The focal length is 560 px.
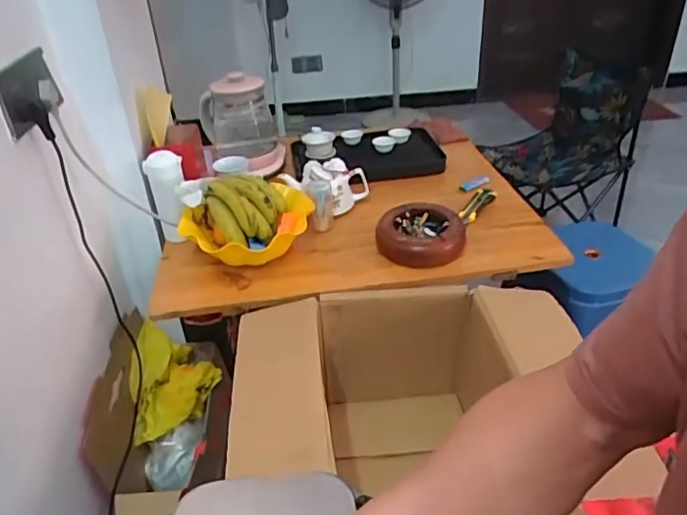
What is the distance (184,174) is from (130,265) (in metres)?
0.207

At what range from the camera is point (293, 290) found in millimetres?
980

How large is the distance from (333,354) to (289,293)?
13.1 centimetres

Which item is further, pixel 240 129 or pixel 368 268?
pixel 240 129

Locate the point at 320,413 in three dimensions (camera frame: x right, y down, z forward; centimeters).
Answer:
(-3.3, 21.9, 78.7)

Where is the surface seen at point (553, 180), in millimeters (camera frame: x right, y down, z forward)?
(708, -260, 1885)

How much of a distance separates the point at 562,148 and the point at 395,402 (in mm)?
1283

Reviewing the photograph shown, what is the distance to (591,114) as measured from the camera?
192.5 cm

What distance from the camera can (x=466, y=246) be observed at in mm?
1056

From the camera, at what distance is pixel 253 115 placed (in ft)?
4.399

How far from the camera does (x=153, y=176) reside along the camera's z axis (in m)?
1.050

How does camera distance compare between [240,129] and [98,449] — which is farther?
[240,129]

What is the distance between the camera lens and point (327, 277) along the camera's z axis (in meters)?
1.005

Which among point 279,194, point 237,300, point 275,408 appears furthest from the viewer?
point 279,194

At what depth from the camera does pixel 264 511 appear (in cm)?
48.7

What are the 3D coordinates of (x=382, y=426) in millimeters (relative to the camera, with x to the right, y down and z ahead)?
(70, 302, 1000)

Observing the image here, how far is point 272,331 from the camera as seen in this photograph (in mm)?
880

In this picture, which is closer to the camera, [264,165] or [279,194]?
[279,194]

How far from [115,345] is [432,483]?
84.4 centimetres

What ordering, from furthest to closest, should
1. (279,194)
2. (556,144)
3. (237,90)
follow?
(556,144) > (237,90) > (279,194)

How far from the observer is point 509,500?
14.83 inches

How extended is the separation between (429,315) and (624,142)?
127.3cm

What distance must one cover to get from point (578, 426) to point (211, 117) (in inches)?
43.05
